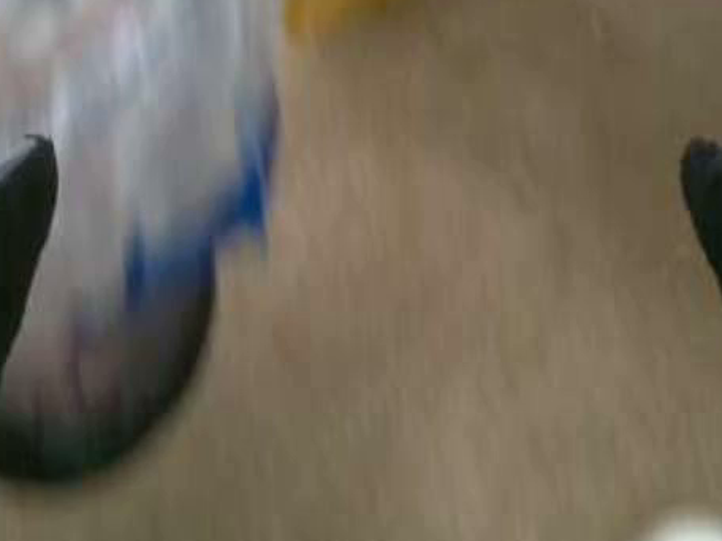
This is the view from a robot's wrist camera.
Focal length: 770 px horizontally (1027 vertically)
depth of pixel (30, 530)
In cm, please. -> 48.9
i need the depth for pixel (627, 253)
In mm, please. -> 713
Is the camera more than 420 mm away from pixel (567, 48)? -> Yes.
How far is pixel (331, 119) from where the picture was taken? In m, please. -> 0.722
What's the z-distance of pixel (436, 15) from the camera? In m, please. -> 0.835
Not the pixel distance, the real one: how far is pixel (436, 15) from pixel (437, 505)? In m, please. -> 0.436
